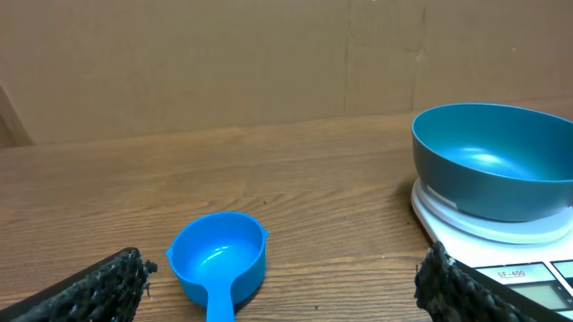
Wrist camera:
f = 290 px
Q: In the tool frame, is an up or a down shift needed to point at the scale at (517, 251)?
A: down
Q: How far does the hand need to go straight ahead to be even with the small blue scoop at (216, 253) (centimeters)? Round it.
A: 16 cm
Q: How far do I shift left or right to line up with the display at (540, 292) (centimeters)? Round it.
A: right: 21 cm
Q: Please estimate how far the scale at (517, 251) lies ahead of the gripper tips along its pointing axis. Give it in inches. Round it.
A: 5 in
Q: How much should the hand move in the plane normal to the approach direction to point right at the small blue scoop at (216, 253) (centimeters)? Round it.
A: left: 7 cm, down: 15 cm
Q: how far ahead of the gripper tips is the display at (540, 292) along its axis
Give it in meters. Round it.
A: 0.09 m
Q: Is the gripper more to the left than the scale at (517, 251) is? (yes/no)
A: yes
